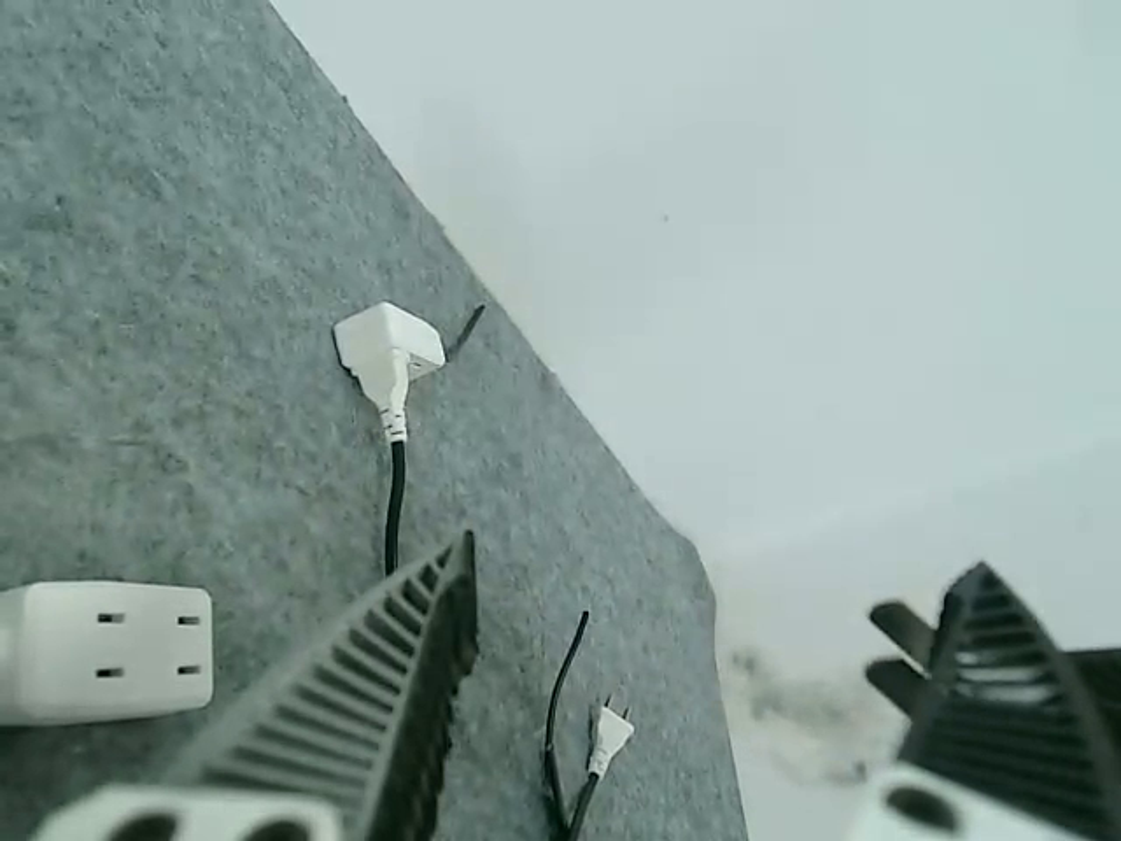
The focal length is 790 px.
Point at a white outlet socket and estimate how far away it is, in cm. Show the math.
Position in the image: (105, 650)
Opposite edges: (106, 580), (106, 720)
Apparent size = 720 - 580 = 140 px
Actual size ~ 3.0 cm
Depth = focal length * actual size / apparent size = 790 * 3.0 / 140 = 16.9 cm
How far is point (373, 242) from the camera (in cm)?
40.2
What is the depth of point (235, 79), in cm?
33.5
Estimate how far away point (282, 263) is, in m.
0.321
